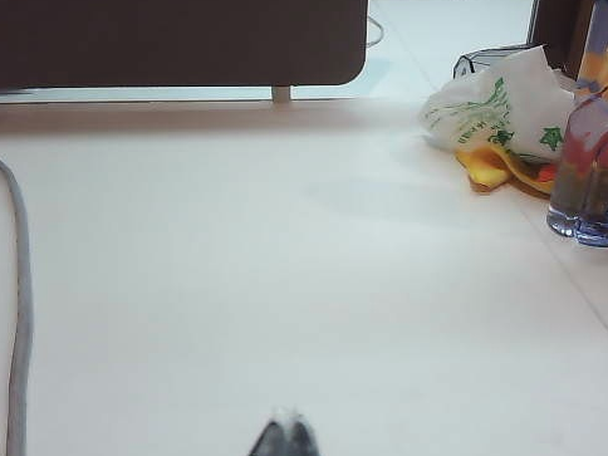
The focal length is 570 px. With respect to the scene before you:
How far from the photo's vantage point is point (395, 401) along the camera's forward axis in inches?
11.78

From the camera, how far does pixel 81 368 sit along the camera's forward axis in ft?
1.066

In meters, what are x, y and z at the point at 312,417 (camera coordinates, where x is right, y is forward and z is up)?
(0.004, 0.291, -0.095)

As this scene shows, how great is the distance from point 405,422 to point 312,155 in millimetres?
332

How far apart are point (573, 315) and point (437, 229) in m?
0.124

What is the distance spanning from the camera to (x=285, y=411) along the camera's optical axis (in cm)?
29.6

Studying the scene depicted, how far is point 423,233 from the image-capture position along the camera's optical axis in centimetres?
44.0

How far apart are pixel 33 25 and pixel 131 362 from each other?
0.470 metres

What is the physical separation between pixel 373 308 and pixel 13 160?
39.6 cm

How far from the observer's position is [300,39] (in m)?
0.650

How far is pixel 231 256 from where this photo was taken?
0.417 metres

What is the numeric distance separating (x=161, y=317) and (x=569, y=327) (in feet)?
0.823

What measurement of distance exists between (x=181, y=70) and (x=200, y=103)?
4.8 centimetres

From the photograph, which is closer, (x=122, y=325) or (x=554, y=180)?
(x=122, y=325)

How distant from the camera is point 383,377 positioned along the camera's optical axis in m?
0.313

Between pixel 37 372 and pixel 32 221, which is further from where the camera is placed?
pixel 32 221

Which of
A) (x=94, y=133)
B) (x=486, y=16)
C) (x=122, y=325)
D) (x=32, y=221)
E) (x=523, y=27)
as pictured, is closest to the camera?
(x=122, y=325)

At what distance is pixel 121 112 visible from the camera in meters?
0.676

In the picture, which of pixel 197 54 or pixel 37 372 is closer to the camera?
pixel 37 372

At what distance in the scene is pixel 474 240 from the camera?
16.94 inches

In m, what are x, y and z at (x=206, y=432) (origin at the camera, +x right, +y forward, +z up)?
(-0.047, 0.286, -0.100)

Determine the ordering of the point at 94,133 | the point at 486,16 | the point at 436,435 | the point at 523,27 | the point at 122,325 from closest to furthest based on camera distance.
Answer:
1. the point at 436,435
2. the point at 122,325
3. the point at 94,133
4. the point at 523,27
5. the point at 486,16

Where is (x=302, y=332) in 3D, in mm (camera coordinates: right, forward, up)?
(-1, 346, -63)
